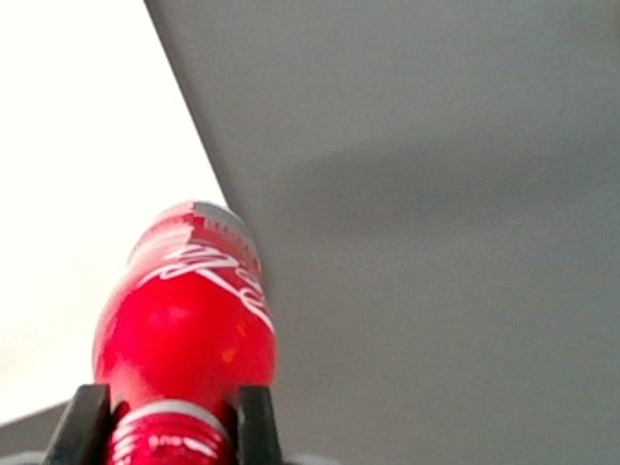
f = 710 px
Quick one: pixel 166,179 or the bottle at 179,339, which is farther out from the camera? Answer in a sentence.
Of the bottle at 179,339 and pixel 166,179, the camera is farther from pixel 166,179.
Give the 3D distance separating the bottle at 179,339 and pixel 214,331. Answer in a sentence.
A straight line from the bottle at 179,339 to pixel 214,331 would be 0.9 cm long.
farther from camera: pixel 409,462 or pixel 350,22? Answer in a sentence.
In terms of distance to the camera, between pixel 409,462 and pixel 350,22 the larger belongs to pixel 409,462.
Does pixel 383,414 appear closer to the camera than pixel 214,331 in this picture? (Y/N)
N
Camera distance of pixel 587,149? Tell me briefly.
Pixel 587,149 appears at a camera distance of 44.7 cm.
